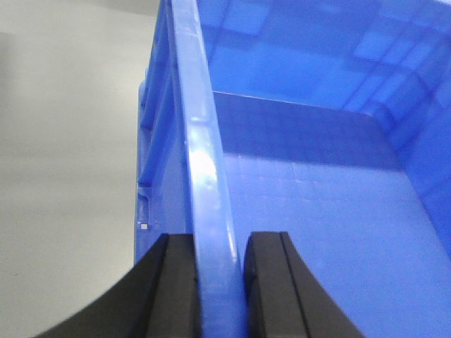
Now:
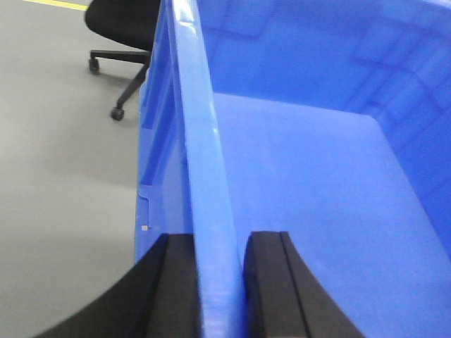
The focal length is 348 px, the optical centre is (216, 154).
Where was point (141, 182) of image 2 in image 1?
[141, 180]
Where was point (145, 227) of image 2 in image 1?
[144, 226]
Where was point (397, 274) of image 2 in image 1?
[398, 274]
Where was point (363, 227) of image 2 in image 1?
[365, 227]
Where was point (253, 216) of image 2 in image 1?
[254, 216]
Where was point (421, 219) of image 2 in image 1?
[423, 219]
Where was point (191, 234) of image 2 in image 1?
on the gripper
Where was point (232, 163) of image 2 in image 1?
[233, 162]
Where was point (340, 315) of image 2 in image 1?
on the gripper
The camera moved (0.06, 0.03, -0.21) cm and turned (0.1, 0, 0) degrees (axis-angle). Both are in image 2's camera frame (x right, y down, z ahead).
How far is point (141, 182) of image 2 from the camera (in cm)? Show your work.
In image 1: (141, 180)
Lens distortion: small
With the camera's turn undone = (141, 180) rotated by (-0.1, 0, 0) degrees = (141, 181)
Shift in y = 181 - 182 = -1 px, too small to triangulate
Depth by eye ~ 32.8 cm
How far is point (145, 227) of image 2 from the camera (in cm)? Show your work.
In image 1: (144, 226)
Lens distortion: small
With the camera's turn undone = (144, 226) rotated by (-0.1, 0, 0) degrees = (144, 227)
Shift in x = 144 - 145 = -1 px, too small to triangulate
Depth by eye ~ 30.6 cm
